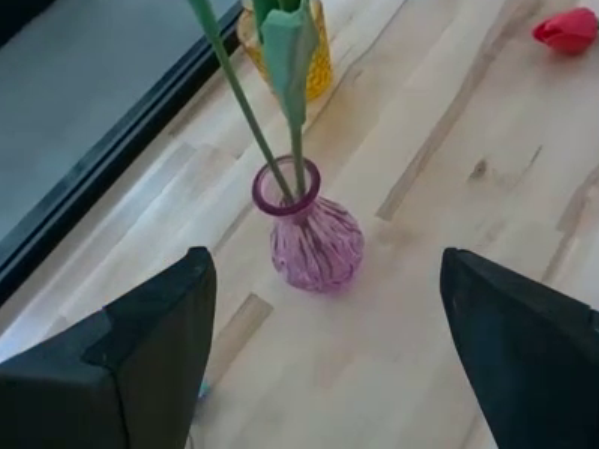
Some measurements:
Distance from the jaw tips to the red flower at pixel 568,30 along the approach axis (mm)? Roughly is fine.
284
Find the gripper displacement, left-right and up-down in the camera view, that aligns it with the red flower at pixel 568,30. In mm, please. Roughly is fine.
201 right, then 39 up
